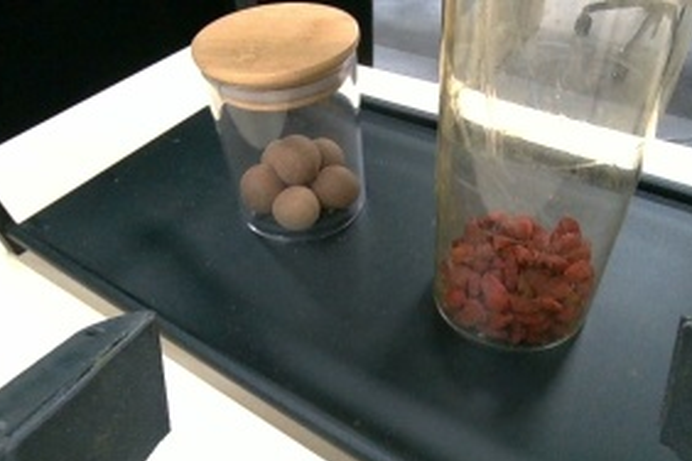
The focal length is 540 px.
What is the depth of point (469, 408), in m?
0.20
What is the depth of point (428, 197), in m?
0.28
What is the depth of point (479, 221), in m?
0.17
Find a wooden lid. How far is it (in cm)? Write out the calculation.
Pixel: (273, 45)
Edges: (192, 55), (356, 37)
Span in the image = √((356 − 192)² + (55 − 37)²) = 165 px
True span ≈ 6.4 cm
Distance from the camera = focal length × true span / span in the image = 540 × 6.4 / 165 = 20.9 cm
